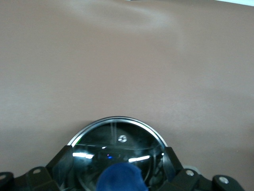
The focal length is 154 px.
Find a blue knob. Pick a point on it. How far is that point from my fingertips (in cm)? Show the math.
Where the fingertips would meet: pixel (118, 155), depth ~ 16.4 cm
Blue knob: pixel (120, 178), depth ~ 17.7 cm
Forward = object depth - fingertip depth = 17.7 - 16.4 = 1.3 cm
Right of the fingertips ~ 0.1 cm
Down from the fingertips ~ 3.2 cm
Straight-line distance = sqrt(forward**2 + right**2 + down**2) = sqrt(1.3**2 + 0.1**2 + 3.2**2) = 3.5 cm
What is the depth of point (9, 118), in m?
0.289
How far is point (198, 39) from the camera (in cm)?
38.4
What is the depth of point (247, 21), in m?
0.417
